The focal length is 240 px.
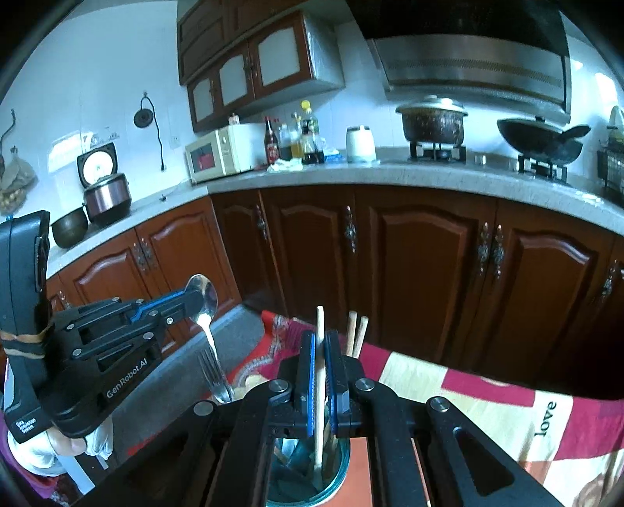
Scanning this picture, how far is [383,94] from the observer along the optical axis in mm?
874

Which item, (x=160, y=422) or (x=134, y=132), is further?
(x=134, y=132)

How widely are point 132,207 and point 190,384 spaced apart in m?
1.009

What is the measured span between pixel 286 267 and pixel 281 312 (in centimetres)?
30.4

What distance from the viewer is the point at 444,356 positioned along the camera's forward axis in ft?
2.426

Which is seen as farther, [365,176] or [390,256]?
[390,256]

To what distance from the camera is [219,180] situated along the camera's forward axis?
1.151 m

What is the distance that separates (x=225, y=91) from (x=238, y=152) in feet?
1.445

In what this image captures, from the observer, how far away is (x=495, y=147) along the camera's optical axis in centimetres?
70.3

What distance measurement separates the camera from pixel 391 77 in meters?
0.753

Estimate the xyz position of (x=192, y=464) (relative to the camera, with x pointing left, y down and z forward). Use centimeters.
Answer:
(3.1, 4.8, 4.2)

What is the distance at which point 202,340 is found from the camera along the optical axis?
1.235m

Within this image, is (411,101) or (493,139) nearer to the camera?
(493,139)

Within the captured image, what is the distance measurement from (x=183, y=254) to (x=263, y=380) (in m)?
0.894

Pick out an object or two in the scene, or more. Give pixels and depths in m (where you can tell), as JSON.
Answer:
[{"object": "metal spoon", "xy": [203, 300], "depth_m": 0.178}, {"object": "forks", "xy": [217, 374]}, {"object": "patterned tablecloth", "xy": [487, 394], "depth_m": 0.246}, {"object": "glass jar", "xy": [332, 479]}]

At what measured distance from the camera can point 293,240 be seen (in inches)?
35.67

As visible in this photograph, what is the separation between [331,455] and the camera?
18.4 cm

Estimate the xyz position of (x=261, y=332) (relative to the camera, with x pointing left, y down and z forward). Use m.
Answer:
(0.292, 0.304, 1.282)
